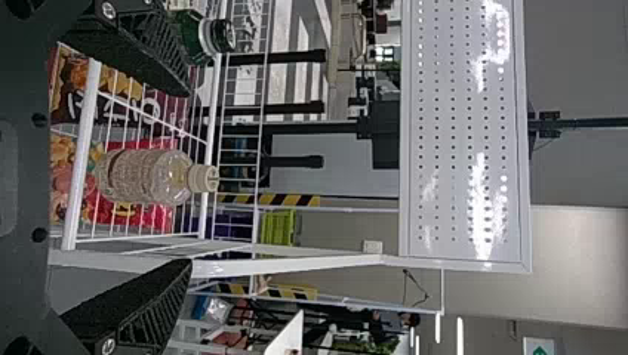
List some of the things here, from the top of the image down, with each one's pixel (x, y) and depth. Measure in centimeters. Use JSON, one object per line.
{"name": "white perforated metal panel", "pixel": [465, 164], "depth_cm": 50.4}
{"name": "clear plastic bottle", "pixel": [150, 176], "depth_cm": 33.4}
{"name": "green plastic crate", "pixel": [277, 228], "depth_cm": 193.7}

